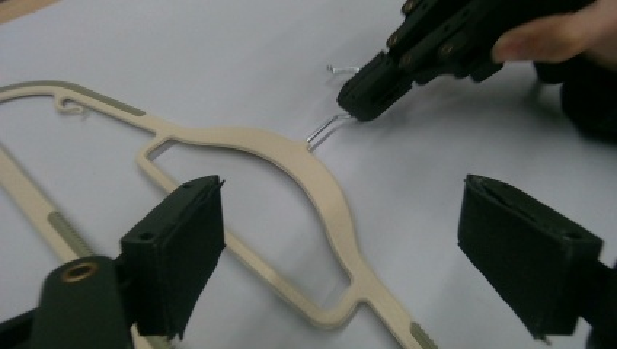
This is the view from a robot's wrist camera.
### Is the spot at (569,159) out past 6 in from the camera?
yes

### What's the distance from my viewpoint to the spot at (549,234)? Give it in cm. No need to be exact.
About 7 cm from the camera.

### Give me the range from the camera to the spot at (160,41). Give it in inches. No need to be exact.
The camera is 11 in from the spot at (160,41).

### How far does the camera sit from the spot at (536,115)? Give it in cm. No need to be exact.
It's 22 cm away.

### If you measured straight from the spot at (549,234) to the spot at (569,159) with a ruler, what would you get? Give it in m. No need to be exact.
The distance is about 0.18 m.

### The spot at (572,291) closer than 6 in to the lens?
yes

